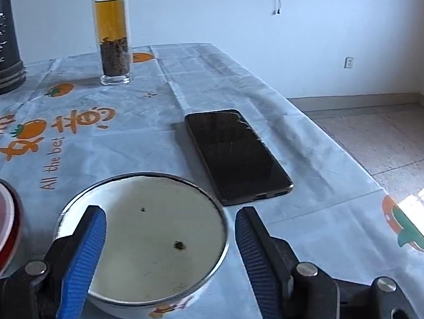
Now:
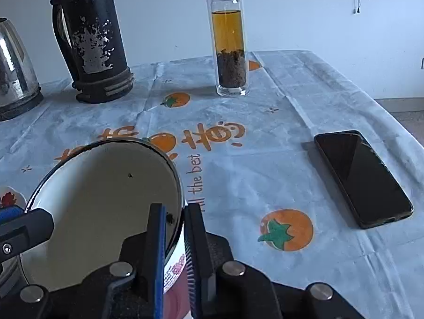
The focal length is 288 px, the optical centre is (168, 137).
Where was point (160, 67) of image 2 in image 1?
[56, 62]
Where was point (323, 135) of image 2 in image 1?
[194, 114]
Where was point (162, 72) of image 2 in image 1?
[57, 66]
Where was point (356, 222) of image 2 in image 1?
[217, 199]
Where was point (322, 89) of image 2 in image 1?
[210, 75]
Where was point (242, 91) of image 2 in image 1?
[125, 79]
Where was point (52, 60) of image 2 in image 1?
out of view
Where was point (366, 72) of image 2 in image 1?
[285, 72]
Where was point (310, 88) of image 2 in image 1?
[197, 75]
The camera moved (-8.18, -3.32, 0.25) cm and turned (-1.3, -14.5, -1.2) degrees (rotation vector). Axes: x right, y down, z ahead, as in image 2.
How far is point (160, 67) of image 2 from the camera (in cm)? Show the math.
In image 1: (56, 62)
Lens distortion: too large to triangulate
Depth by eye ≈ 73.4 cm
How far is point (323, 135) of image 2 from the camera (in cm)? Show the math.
In image 1: (194, 114)
Lens distortion: too large to triangulate
Depth by eye ≈ 35.0 cm
